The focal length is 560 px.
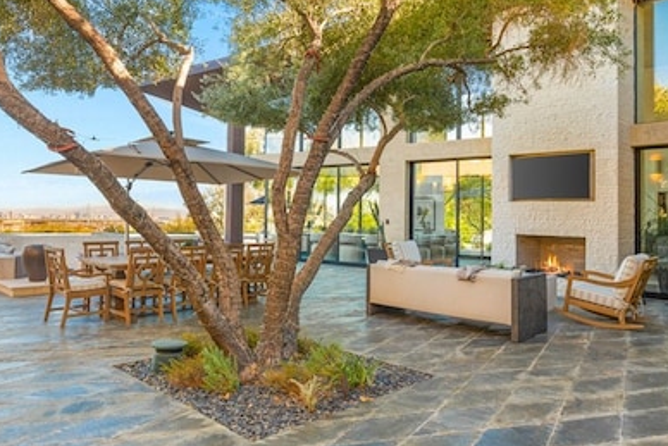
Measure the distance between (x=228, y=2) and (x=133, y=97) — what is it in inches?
75.5

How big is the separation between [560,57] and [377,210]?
8.23 m

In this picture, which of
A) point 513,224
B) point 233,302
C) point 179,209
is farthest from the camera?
point 179,209

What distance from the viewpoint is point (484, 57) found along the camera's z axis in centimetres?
519

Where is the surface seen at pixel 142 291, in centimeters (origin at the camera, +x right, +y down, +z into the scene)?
(-221, 79, 637)

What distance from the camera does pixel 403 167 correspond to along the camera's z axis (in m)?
13.1

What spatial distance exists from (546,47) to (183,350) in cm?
438

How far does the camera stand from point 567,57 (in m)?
5.69

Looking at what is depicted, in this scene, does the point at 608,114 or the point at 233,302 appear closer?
the point at 233,302

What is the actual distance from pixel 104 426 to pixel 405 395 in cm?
204

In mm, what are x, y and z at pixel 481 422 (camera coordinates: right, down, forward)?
(900, 1232, 3642)

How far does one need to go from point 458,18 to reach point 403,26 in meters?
0.80

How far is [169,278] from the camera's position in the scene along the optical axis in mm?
6787

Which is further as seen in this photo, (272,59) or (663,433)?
(272,59)

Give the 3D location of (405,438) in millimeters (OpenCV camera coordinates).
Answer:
(400, 1233, 3349)

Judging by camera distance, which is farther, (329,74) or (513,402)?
(329,74)

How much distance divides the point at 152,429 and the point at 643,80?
9.17 m

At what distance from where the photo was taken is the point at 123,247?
10.0m

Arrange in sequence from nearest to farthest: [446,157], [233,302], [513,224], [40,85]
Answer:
[233,302], [40,85], [513,224], [446,157]

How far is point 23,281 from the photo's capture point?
8465 mm

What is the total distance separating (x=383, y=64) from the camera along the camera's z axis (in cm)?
595

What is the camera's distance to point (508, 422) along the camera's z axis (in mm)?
3658

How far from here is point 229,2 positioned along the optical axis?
5235 millimetres
